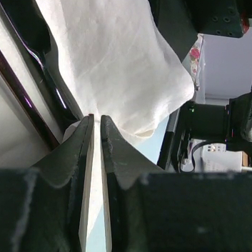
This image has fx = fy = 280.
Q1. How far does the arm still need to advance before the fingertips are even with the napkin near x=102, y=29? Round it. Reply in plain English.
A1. The approach depth from the fingertips to the napkin near x=102, y=29 is about 5 cm.

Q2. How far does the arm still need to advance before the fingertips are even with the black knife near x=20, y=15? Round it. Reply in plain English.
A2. The approach depth from the fingertips to the black knife near x=20, y=15 is about 1 cm.

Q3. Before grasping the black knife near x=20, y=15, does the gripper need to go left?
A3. Yes

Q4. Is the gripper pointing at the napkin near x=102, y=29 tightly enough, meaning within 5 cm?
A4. Yes

